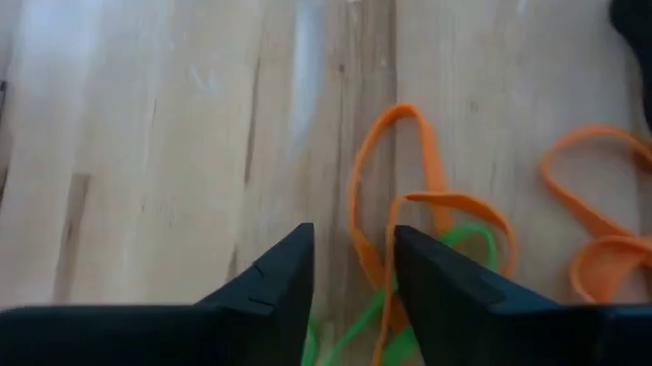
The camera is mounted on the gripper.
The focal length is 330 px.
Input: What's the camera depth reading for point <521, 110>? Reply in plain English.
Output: Maybe 10.2cm.
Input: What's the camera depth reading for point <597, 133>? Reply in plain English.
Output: Maybe 9.5cm.
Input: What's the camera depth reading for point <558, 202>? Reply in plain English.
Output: Maybe 9.5cm.
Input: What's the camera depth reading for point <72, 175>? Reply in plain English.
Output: Maybe 15.0cm.
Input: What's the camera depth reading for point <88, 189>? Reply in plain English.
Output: Maybe 14.7cm.
